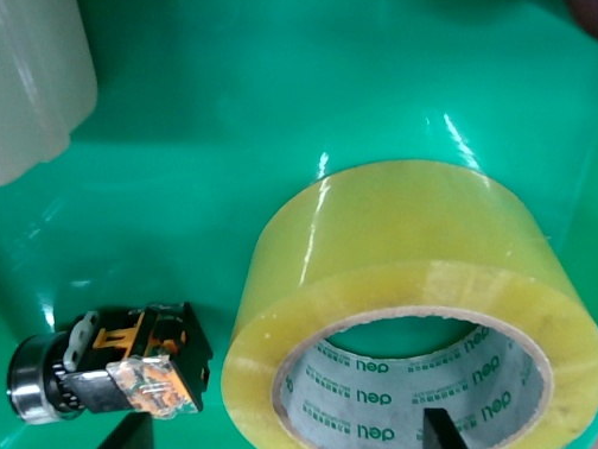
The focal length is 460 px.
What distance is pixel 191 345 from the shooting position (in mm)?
176

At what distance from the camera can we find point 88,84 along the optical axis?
0.408 ft

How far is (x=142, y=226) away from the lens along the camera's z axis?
6.34 inches

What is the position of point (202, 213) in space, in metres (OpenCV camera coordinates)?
(-0.032, -0.004, 0.156)

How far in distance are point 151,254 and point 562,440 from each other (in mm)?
151

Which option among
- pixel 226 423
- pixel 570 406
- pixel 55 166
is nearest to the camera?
pixel 570 406

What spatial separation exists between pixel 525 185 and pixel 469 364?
0.07 m

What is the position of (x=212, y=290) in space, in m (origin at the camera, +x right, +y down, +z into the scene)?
(-0.033, 0.025, 0.176)

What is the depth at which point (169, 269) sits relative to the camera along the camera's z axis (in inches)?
6.76

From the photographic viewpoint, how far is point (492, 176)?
0.461 ft

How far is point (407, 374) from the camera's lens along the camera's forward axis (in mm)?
184

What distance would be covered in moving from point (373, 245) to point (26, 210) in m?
0.12

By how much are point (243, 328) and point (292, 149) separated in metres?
0.06

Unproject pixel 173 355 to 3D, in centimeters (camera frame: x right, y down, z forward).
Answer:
(-4.4, 4.6, 16.2)

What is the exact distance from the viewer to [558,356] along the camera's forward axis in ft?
0.38

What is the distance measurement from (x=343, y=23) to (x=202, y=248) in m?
0.09

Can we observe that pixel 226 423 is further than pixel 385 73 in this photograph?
Yes

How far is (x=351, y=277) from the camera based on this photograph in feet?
0.35

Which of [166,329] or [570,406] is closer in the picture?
[570,406]

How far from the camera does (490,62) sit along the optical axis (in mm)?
121

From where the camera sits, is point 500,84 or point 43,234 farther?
point 43,234

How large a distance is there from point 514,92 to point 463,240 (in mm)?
47

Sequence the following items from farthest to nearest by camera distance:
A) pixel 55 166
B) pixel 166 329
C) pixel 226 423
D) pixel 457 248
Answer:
1. pixel 226 423
2. pixel 166 329
3. pixel 55 166
4. pixel 457 248
